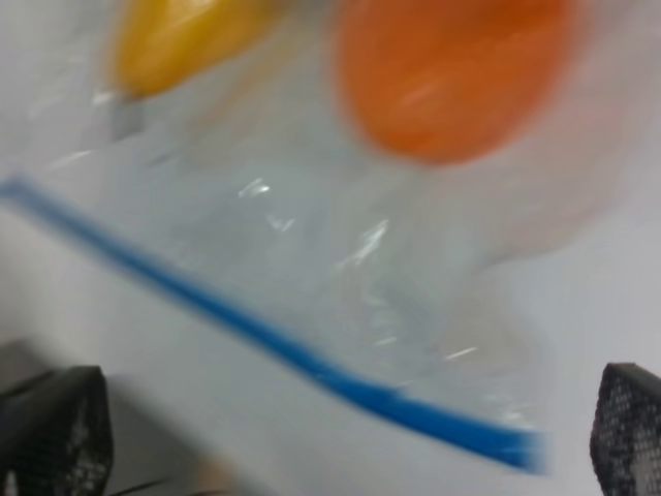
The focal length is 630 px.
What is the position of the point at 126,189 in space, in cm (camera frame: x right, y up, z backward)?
(-13.1, 3.8, -40.1)

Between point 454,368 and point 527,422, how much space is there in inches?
1.51

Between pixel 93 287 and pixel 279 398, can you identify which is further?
pixel 93 287

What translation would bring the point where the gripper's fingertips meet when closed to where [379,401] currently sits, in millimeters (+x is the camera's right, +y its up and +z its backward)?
(22, -49, -207)

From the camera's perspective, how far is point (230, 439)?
407mm

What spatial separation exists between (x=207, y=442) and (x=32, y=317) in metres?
0.203

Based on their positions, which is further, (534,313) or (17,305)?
(17,305)

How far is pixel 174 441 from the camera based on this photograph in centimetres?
44.6

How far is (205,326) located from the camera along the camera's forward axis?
0.394 meters

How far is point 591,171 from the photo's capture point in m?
0.233

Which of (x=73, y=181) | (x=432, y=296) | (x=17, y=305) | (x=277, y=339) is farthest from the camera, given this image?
(x=17, y=305)

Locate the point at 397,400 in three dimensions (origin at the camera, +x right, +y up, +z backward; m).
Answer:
(0.033, -0.077, -0.320)

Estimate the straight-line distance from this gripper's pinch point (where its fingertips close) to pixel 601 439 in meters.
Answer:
0.053

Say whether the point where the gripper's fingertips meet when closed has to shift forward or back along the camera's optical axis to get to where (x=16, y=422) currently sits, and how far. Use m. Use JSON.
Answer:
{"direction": "back", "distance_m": 0.025}

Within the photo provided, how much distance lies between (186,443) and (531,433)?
25.1 cm

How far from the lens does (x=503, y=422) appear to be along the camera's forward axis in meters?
0.286

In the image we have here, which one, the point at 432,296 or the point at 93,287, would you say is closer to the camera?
the point at 432,296

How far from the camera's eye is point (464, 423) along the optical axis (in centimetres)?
29.9

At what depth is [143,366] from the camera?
446 millimetres

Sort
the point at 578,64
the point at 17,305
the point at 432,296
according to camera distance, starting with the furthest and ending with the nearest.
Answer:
1. the point at 17,305
2. the point at 432,296
3. the point at 578,64

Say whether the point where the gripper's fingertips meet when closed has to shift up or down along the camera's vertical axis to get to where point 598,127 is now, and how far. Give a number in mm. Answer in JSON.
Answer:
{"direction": "up", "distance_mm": 73}

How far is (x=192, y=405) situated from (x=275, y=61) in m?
0.237

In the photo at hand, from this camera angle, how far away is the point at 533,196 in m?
0.250

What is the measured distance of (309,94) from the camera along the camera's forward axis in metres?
0.298

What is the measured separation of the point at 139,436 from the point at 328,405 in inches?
7.62

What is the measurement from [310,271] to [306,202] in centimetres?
3.8

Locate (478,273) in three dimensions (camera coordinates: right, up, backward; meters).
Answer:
(0.063, -0.010, -0.274)
